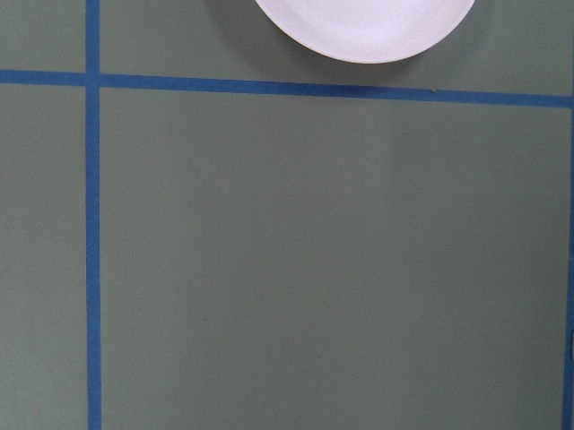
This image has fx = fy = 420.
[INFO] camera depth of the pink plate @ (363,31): 0.33 m
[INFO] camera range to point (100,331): 0.32 m
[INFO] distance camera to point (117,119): 0.32 m
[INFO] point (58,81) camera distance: 0.31 m
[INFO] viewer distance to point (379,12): 0.33 m
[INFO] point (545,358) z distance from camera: 0.37 m
